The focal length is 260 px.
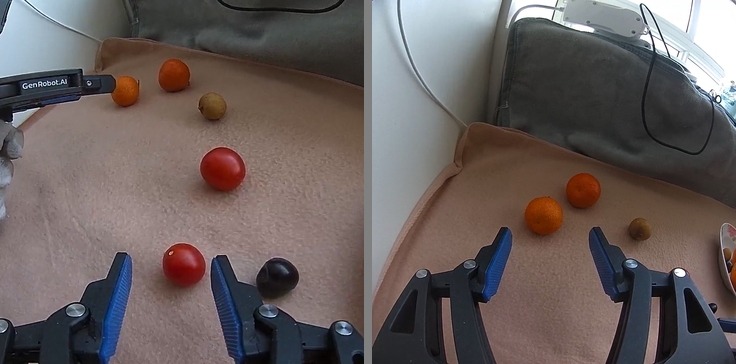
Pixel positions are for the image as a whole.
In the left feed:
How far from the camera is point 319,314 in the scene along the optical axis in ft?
0.393

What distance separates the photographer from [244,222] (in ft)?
0.567

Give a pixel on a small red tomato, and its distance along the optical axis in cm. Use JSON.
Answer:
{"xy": [183, 270], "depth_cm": 13.7}

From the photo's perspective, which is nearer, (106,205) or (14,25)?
(106,205)

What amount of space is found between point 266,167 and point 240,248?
7.4 centimetres

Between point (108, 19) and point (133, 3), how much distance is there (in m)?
0.049

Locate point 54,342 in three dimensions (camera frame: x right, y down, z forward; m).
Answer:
(-0.035, 0.045, 0.056)

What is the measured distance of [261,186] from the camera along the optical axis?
7.49 inches

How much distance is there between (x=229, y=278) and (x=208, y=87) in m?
0.251

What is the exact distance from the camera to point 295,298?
0.130 m

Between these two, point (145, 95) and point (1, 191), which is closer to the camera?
point (1, 191)

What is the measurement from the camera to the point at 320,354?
0.061 m

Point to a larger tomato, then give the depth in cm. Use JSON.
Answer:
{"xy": [222, 168], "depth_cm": 18.2}

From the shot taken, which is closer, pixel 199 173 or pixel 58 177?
pixel 199 173

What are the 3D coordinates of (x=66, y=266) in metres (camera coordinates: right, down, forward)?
(-0.084, 0.061, 0.169)

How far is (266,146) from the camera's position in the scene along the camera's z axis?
21.6 cm

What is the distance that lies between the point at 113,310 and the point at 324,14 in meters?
0.302

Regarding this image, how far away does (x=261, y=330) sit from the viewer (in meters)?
0.070

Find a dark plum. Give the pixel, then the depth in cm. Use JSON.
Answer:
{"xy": [277, 277], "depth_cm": 12.7}

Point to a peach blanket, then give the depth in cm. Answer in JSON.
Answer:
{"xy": [89, 190], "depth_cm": 21.7}

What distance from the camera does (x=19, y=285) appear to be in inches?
6.33
